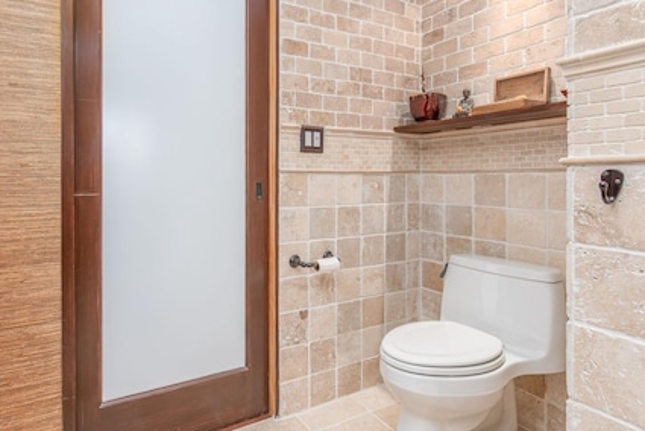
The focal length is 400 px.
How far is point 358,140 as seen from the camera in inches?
84.4

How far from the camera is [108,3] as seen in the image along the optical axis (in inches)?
56.7

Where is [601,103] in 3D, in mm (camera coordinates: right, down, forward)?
(639, -267, 1019)

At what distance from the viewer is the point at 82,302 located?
4.80 feet

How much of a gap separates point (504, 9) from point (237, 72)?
1.33 metres

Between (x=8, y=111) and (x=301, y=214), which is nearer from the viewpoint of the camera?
(x=8, y=111)

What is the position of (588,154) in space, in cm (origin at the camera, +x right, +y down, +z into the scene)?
(62, -15, 105)

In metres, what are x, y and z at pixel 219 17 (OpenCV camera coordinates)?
(-0.48, -0.91, 1.71)

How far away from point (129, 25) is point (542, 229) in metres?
1.99

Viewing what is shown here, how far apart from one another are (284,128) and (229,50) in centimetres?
44

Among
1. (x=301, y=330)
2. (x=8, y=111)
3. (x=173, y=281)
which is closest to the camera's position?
(x=8, y=111)

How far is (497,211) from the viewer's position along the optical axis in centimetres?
209

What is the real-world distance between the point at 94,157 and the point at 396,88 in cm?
163

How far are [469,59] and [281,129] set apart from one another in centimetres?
108

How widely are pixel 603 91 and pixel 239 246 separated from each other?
1412 mm

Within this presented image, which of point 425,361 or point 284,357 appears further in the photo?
point 284,357

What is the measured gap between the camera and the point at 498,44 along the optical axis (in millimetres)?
2055

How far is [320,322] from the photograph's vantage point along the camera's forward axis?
2088mm

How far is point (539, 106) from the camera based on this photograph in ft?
5.55

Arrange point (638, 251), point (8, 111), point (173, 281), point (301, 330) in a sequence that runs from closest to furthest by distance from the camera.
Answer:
point (638, 251) < point (8, 111) < point (173, 281) < point (301, 330)

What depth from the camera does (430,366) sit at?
1.48 m

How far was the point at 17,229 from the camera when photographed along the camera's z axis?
126 centimetres

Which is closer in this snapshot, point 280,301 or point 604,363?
point 604,363
